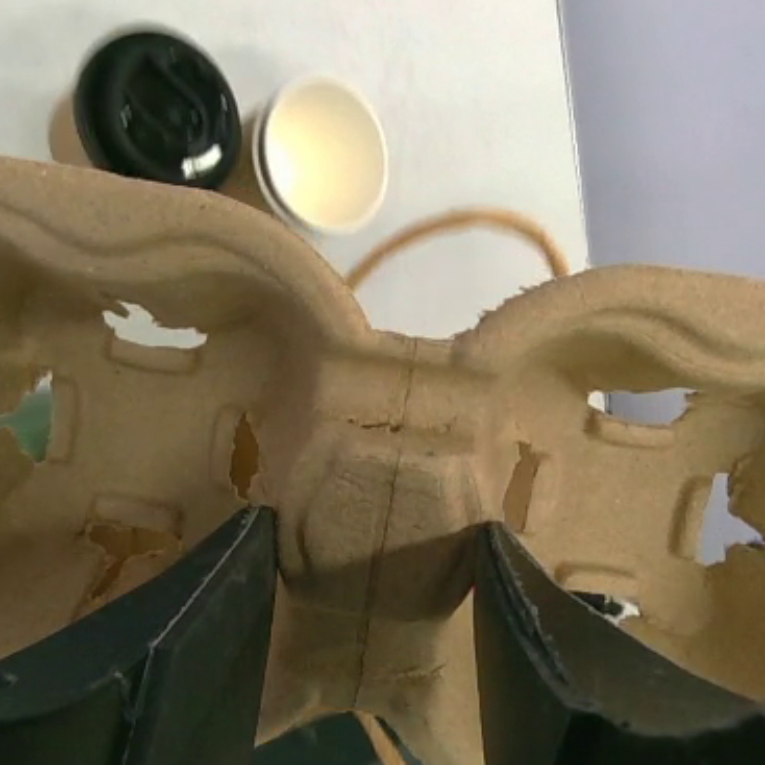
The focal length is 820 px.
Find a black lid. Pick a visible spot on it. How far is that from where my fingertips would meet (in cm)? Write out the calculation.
Where the fingertips would meet: pixel (372, 531), depth ≈ 14.9 cm
Black lid: pixel (157, 105), depth ≈ 40.6 cm
Ahead = object depth − fingertip depth = 40.6 − 14.9 = 25.7 cm
Right of the fingertips ≈ -11.6 cm
Down from the fingertips ≈ -18.2 cm
Total distance = √(ahead² + right² + down²) = √(25.7² + (-11.6)² + (-18.2)²) = 33.6 cm
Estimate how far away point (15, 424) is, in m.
0.17
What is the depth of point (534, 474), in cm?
17.7
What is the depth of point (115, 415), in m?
0.17
